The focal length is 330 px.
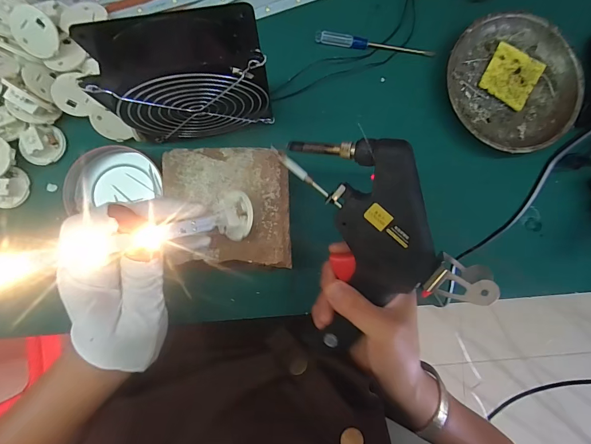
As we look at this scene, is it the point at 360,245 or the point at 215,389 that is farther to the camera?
the point at 215,389

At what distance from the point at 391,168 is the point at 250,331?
8.14 inches

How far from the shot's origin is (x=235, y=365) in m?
0.297

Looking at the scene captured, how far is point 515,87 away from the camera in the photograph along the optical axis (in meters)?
0.339

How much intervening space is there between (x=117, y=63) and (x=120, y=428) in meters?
0.254

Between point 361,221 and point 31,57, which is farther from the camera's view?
point 31,57

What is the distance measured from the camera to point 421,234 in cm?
23.6

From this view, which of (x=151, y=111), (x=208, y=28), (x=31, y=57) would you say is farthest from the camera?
(x=31, y=57)

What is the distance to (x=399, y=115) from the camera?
0.354 m

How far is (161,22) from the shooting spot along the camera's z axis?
0.738ft

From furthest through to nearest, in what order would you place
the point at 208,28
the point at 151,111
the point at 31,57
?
the point at 31,57, the point at 151,111, the point at 208,28

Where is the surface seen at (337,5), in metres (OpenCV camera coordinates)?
(0.045, -0.229, 0.349)

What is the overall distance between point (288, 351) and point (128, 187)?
222 mm

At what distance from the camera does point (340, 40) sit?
34.1cm

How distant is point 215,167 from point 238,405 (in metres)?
0.194

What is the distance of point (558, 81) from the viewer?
13.21 inches

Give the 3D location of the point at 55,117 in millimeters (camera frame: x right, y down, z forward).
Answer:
(-221, -96, 327)

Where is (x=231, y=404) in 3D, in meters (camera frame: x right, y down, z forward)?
(-0.049, 0.143, 0.266)

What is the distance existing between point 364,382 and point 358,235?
115 millimetres

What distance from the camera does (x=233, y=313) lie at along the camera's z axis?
0.338 meters

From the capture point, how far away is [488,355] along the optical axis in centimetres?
55.7

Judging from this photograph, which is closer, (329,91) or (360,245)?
(360,245)

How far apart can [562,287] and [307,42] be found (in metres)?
0.384
